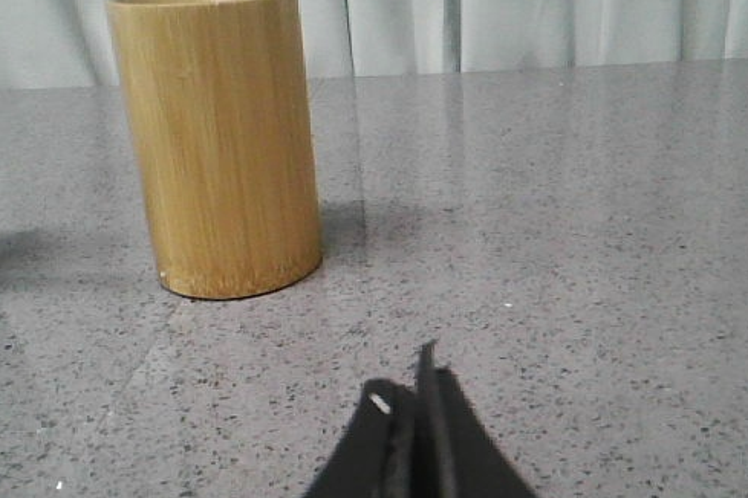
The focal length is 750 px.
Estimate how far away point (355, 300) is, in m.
0.337
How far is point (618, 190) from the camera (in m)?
0.441
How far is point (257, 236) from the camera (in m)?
0.337
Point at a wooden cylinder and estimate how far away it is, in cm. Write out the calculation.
Position in the image: (210, 57)
Endpoints: (136, 150), (310, 131)
Apparent span = sqrt((310 - 136)**2 + (150 - 131)**2) = 175 px
Actual span ~ 7.5 cm
Depth = focal length * actual span / apparent span = 750 * 7.5 / 175 = 32.1 cm
